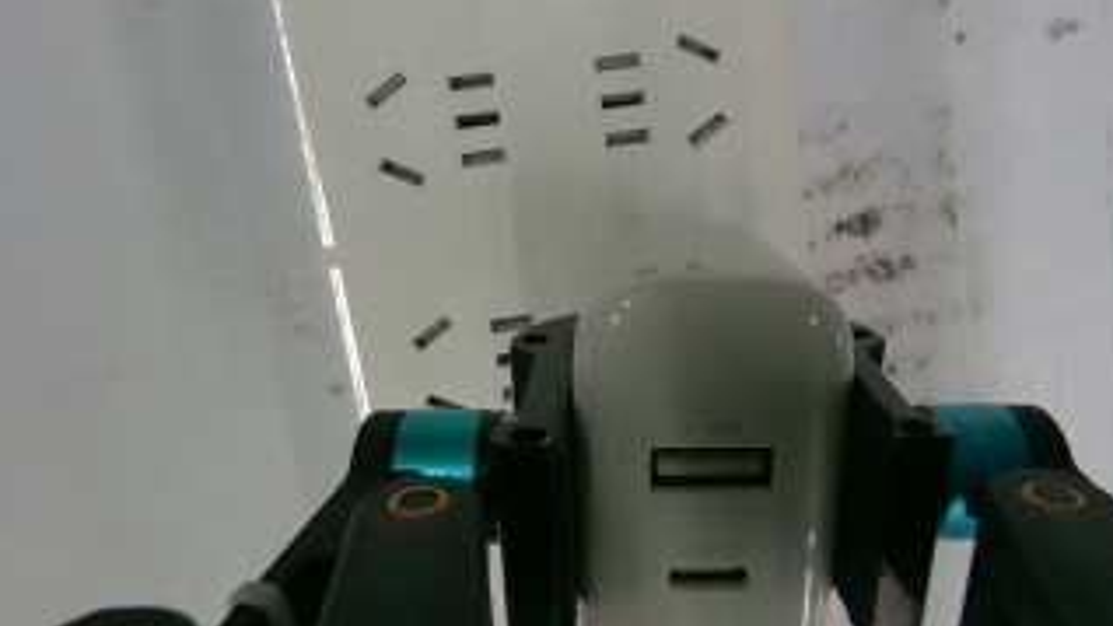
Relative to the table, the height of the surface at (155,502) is 0 mm.
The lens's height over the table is 166 mm.
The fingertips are 58 mm off the table.
